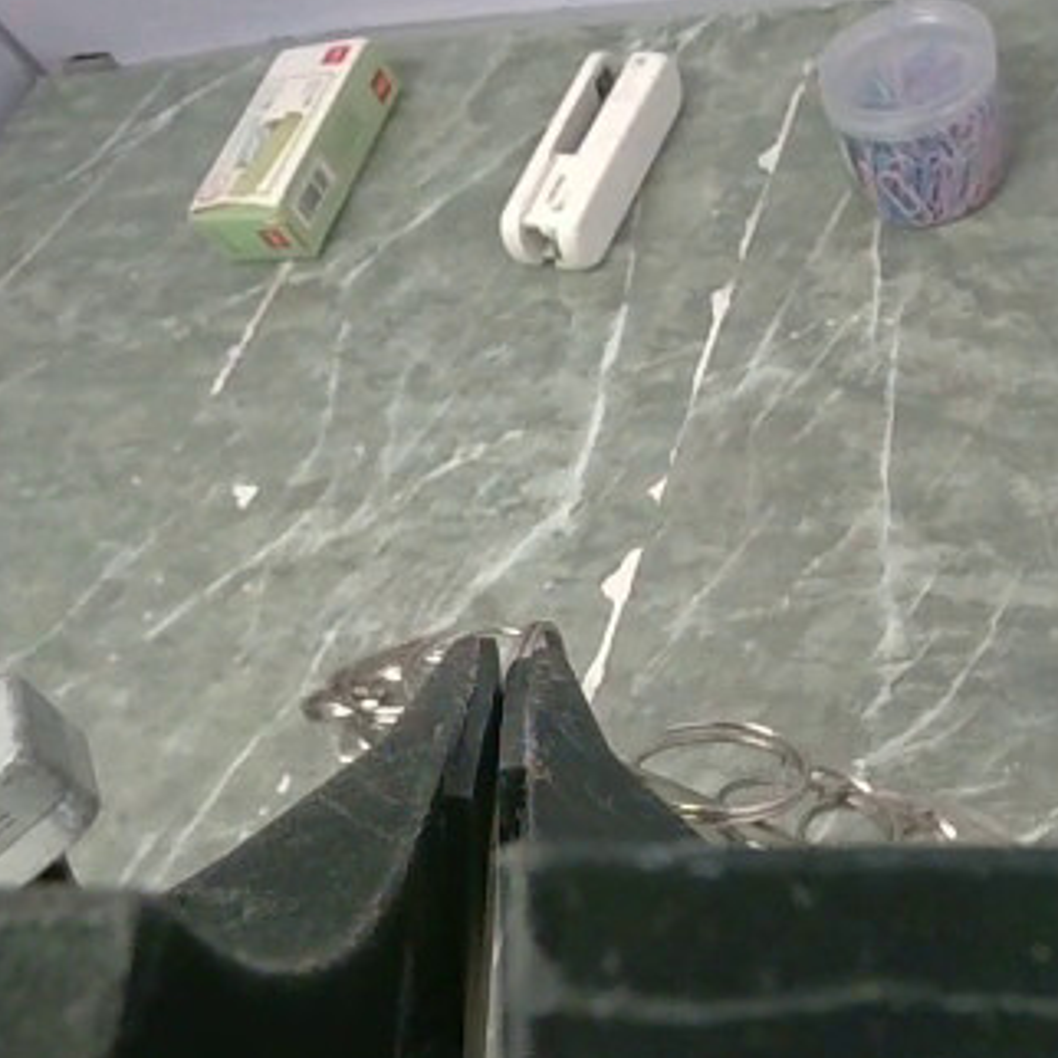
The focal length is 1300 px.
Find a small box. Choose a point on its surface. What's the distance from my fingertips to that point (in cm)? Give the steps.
Where the fingertips would meet: at (533, 663), depth ≈ 14.9 cm
Small box: at (290, 162), depth ≈ 57.8 cm
Ahead = object depth - fingertip depth = 57.8 - 14.9 = 42.9 cm
Right of the fingertips ≈ -11.8 cm
Down from the fingertips ≈ -17.5 cm
Total distance = √(ahead² + right² + down²) = √(42.9² + (-11.8)² + (-17.5)²) = 47.8 cm
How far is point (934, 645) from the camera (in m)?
0.38
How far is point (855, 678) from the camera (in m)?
0.39
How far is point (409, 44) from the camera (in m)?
0.66
